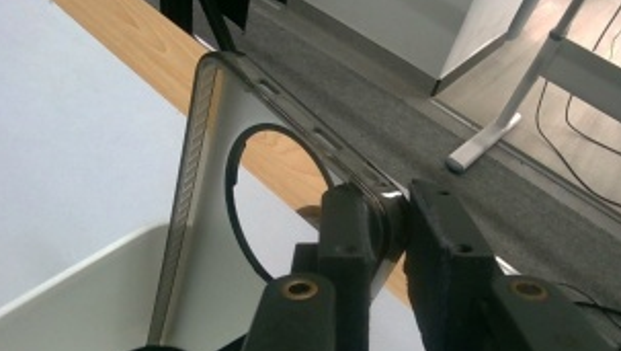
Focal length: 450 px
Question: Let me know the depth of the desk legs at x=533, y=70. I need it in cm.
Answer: about 144.9 centimeters

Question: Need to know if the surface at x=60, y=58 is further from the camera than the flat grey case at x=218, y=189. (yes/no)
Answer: yes

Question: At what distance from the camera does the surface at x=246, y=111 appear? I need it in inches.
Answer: about 5.1 inches

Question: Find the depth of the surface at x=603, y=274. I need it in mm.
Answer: about 1261 millimeters

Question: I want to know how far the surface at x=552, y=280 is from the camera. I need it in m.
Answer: about 1.208 meters

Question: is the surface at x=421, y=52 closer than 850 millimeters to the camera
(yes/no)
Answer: no

